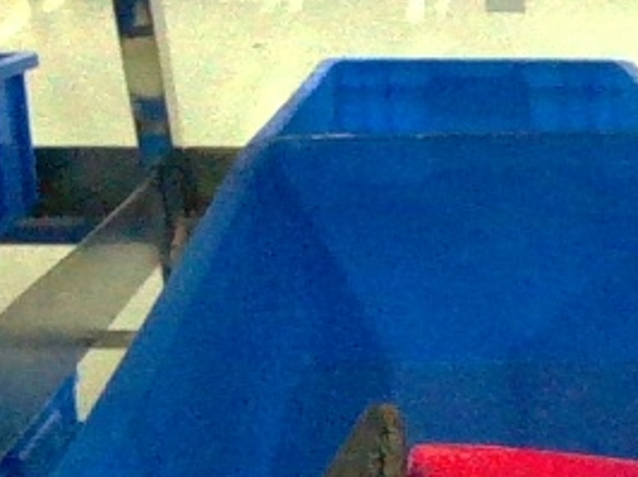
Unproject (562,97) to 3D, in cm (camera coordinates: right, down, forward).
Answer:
(25.6, -15.0, 99.6)

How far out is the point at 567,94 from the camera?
995mm

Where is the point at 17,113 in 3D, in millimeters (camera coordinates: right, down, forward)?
(-290, -122, 992)

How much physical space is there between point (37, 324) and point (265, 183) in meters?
0.267

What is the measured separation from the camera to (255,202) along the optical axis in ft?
1.810

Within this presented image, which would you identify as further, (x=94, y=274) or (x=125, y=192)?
(x=125, y=192)

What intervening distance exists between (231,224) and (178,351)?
11.6cm

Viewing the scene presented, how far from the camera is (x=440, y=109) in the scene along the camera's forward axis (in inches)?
40.37

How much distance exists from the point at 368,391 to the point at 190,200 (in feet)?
1.646

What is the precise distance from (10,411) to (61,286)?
126 mm

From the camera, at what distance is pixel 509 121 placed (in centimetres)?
101.6

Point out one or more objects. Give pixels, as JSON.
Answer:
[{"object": "dark blue crate", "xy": [526, 274]}]

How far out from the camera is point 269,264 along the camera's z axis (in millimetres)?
557

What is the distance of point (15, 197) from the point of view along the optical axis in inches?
39.72

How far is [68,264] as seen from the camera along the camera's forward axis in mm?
803

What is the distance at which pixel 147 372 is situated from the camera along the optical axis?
370 mm
